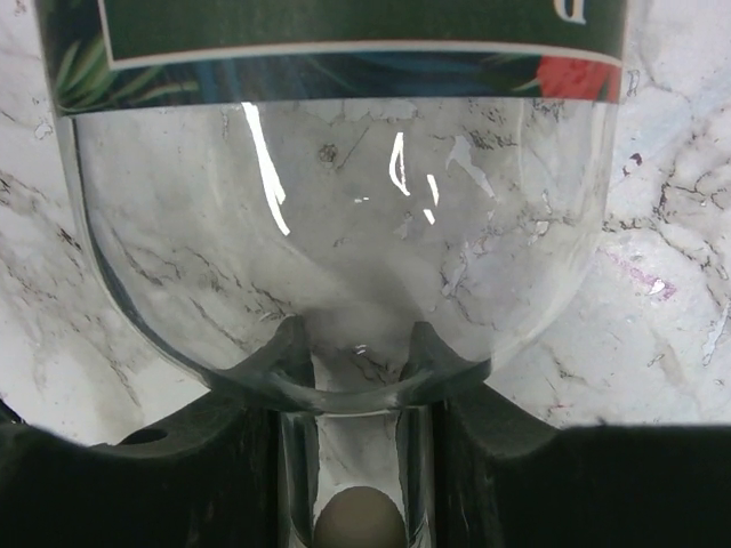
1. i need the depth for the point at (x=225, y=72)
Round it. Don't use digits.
three inches
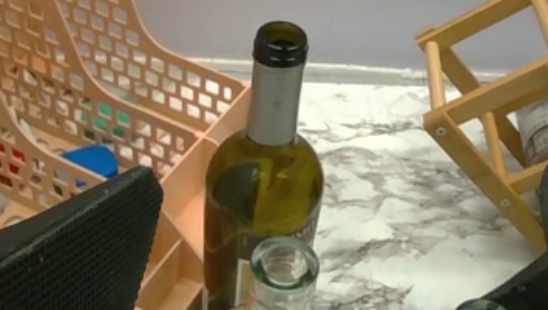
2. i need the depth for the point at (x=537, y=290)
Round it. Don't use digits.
eleven inches
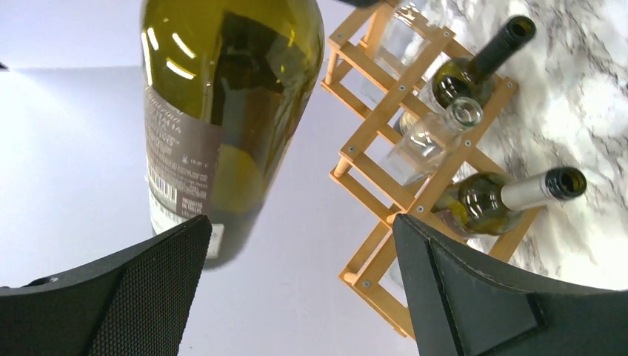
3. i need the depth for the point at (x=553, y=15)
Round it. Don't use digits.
fourteen inches
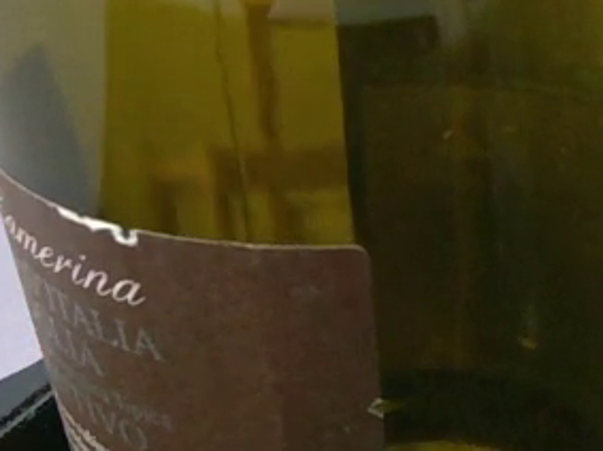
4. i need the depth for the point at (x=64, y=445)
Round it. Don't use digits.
four inches
